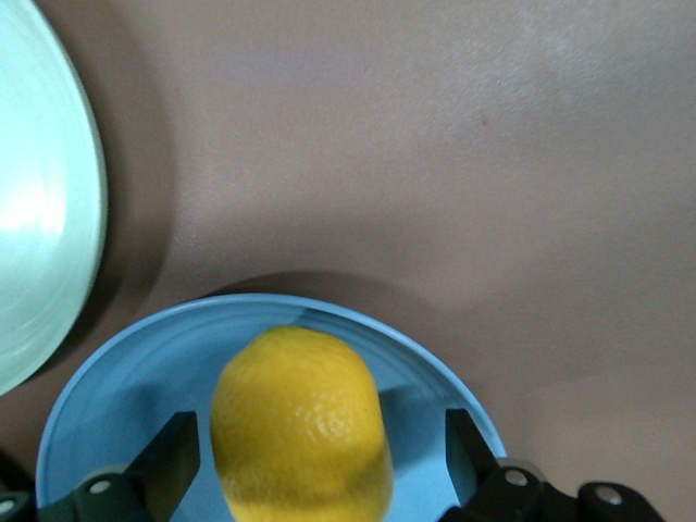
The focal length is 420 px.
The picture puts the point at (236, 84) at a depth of 0.157 m.
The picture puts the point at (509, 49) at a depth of 0.148 m.
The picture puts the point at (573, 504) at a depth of 0.100 m.
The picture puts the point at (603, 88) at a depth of 0.148 m.
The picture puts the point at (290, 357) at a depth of 0.135 m.
